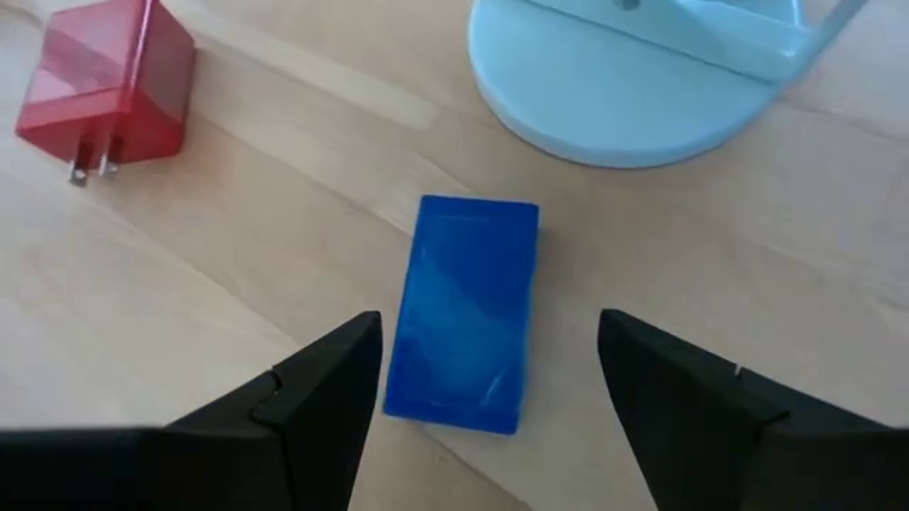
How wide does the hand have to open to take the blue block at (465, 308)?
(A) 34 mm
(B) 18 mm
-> A
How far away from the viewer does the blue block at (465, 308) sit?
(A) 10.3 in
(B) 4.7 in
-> B
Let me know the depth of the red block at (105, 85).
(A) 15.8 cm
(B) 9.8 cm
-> A
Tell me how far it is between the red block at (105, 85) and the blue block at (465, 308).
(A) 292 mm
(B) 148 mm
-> B
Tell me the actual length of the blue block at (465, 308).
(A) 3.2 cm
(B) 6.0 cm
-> B
